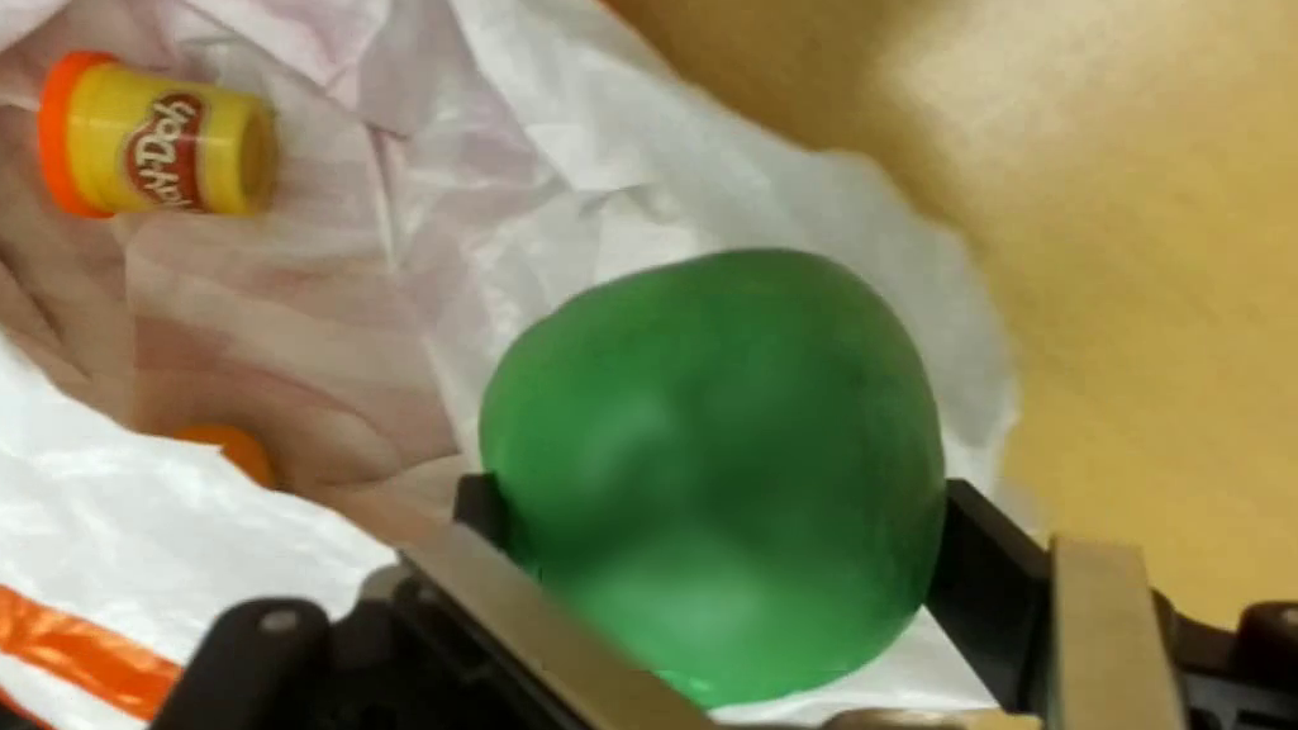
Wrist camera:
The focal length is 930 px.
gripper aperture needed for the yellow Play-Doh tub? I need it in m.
0.040

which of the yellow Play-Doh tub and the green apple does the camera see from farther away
yellow Play-Doh tub

